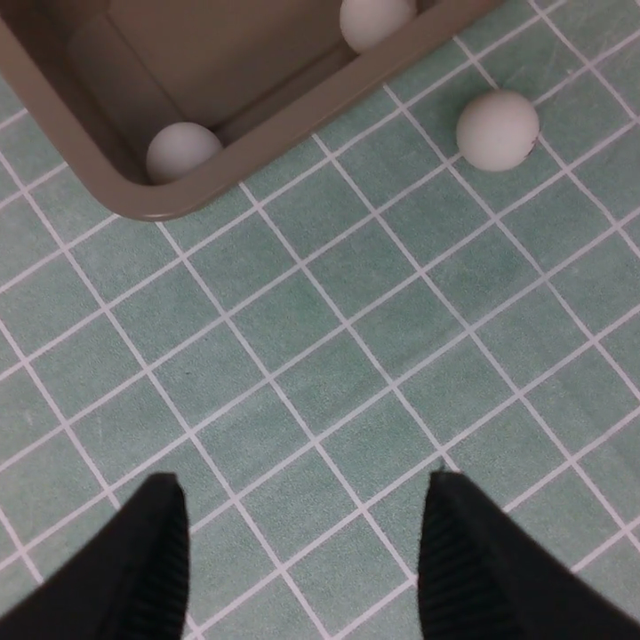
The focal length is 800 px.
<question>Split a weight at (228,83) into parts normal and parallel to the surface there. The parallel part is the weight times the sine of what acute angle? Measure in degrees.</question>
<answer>1 deg</answer>
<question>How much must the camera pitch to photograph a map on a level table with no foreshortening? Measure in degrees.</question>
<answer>14 deg</answer>
